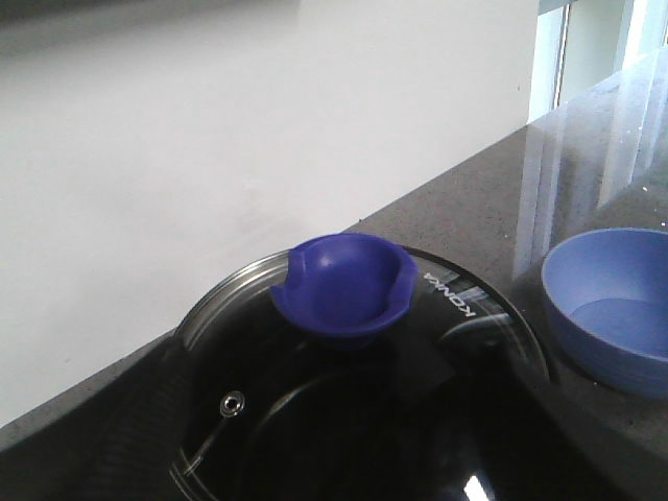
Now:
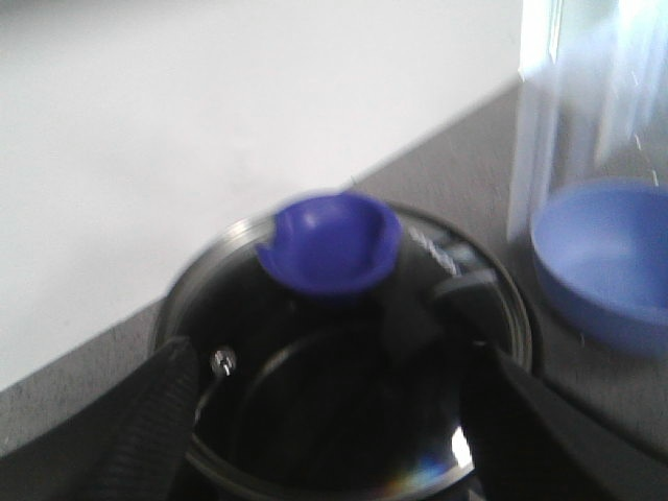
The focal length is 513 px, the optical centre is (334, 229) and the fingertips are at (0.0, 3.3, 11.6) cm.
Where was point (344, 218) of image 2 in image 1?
[359, 260]
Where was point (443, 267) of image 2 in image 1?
[457, 310]
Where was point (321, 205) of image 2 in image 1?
[336, 245]
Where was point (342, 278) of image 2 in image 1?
[358, 319]
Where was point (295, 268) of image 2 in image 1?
[310, 309]
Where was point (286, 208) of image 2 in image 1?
[296, 247]
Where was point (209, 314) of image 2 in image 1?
[219, 356]
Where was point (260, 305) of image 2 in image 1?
[268, 346]
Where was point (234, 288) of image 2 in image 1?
[244, 328]
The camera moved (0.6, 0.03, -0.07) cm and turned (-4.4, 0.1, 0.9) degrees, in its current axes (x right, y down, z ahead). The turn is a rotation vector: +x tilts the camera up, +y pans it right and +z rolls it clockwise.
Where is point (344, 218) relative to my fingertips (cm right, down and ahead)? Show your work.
In image 1: (359, 260)
Lens distortion: small
Corrected for the turn = (359, 260) rotated by (4.4, -0.1, -0.9) degrees = (358, 220)
Shift in x = 358 - 344 = 14 px
Pixels from centre = 358 - 334 = 24 px
Depth = (focal length * move right - pixels from centre * move ahead) / shift = (513 * 0.6 - 24 * (-0.07)) / 14 = (307.8 - (-1.68)) / 14 = 309.48 / 14 = 22.1 cm
Right of the camera = (x - centre x) * depth / focal length = (344 - 334) * 22.1 / 513 = 0.4 cm
Down from the camera = (y - centre y) * depth / focal length = (218 - 229) * 22.1 / 513 = -0.5 cm
From the fingertips = (right, down, depth) - fingertips = (0.4, -0.5, 22.1) - (0.0, 3.3, 11.6) = (0.4, -3.8, 10.5) cm
If I closed now, would that point be between the fingertips? no
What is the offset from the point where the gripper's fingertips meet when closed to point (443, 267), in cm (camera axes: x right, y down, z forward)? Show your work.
In image 1: (457, 310)
Lens distortion: small
Corrected for the turn = (457, 310) rotated by (4.4, -0.1, -0.9) degrees = (456, 268)
Shift in x = 456 - 443 = 13 px
Pixels from centre = 456 - 334 = 122 px
Depth = (focal length * move right - pixels from centre * move ahead) / shift = (513 * 0.6 - 122 * (-0.07)) / 13 = (307.8 - (-8.54)) / 13 = 316.34 / 13 = 24.3 cm
Right of the camera = (x - centre x) * depth / focal length = (443 - 334) * 24.3 / 513 = 5.2 cm
Down from the camera = (y - centre y) * depth / focal length = (267 - 229) * 24.3 / 513 = 1.8 cm
From the fingertips = (right, down, depth) - fingertips = (5.2, 1.8, 24.3) - (0.0, 3.3, 11.6) = (5.2, -1.5, 12.7) cm
If I closed now, would that point be between the fingertips? no
